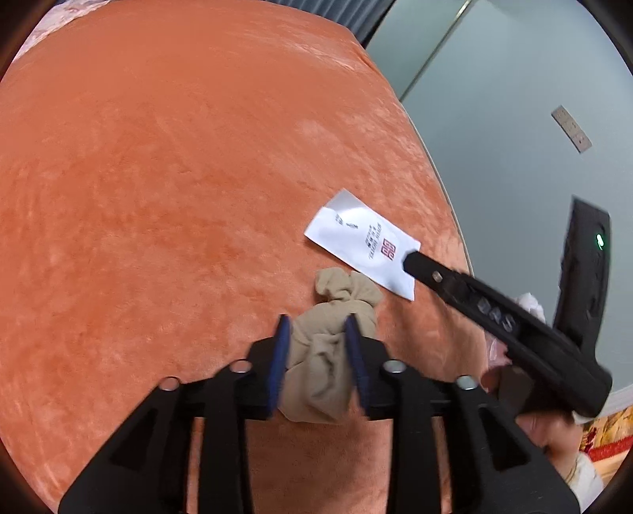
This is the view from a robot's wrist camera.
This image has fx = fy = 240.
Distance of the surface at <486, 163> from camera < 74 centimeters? no
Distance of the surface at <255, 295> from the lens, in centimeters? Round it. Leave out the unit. 16
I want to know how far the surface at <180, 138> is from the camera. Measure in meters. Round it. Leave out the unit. 0.18
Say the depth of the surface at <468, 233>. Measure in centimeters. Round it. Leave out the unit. 110
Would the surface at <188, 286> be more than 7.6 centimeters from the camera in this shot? yes
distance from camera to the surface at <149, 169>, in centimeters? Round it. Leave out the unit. 16
